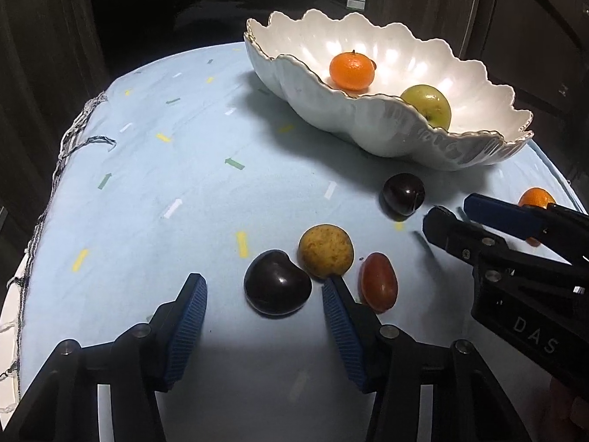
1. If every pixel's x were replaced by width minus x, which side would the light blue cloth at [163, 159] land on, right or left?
Right.
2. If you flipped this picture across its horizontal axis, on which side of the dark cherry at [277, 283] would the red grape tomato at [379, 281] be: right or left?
Right.
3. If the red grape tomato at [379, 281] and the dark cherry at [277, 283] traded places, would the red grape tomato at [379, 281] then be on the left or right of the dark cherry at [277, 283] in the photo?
Left.
